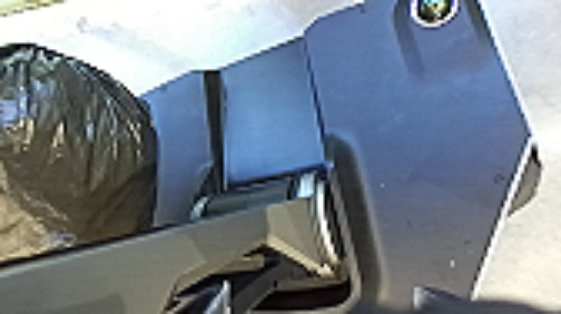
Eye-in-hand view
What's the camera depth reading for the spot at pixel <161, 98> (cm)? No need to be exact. about 57 cm
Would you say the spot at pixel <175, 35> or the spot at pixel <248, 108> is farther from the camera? the spot at pixel <175, 35>
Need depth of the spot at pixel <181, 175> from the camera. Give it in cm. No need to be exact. about 52 cm
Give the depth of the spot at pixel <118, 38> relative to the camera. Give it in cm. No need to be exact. about 100 cm
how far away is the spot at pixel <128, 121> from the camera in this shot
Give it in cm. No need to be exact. about 34 cm
